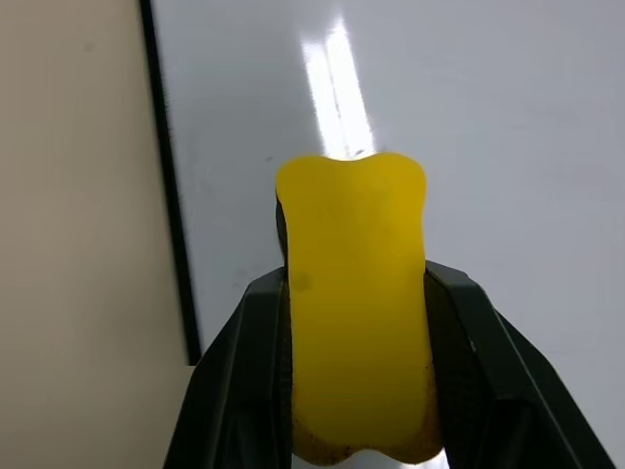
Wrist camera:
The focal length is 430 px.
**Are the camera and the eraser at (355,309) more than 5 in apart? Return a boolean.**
False

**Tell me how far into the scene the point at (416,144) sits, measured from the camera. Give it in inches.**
4.9 in from the camera.

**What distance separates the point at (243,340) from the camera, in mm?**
Depth: 69 mm.

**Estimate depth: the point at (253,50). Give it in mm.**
Estimated at 126 mm.

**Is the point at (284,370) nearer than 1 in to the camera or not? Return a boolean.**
False

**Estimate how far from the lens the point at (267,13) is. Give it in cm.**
Estimated at 12.8 cm.

